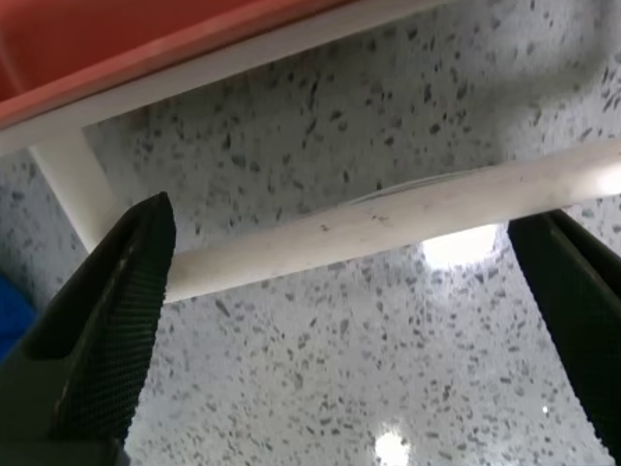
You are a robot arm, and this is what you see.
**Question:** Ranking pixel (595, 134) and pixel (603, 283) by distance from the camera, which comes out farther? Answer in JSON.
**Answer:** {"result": "pixel (595, 134)"}

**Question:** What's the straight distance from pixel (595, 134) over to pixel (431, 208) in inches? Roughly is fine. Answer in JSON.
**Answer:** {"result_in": 3}

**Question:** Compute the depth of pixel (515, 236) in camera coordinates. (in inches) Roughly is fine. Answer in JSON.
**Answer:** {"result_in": 4}

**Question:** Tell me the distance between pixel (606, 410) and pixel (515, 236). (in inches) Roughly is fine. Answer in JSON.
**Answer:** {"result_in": 2}

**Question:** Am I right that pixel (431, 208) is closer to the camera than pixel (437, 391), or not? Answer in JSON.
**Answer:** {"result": true}

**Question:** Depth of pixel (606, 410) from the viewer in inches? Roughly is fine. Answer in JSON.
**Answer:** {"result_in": 3}

